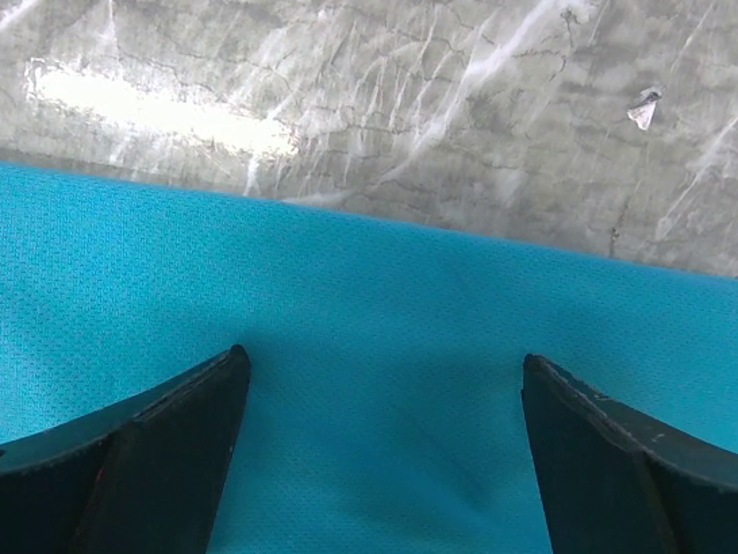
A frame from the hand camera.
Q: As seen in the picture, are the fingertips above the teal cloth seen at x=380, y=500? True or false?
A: true
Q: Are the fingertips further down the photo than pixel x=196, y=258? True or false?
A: true
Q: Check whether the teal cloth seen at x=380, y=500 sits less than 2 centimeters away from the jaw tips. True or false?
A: false
